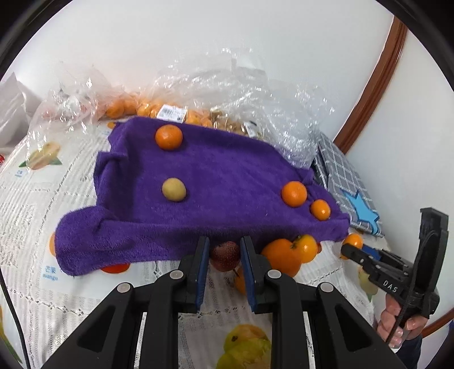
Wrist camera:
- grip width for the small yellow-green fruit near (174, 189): 2.4 cm
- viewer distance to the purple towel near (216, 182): 23.4 cm
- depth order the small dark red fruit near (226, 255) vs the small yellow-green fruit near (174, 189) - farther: the small yellow-green fruit
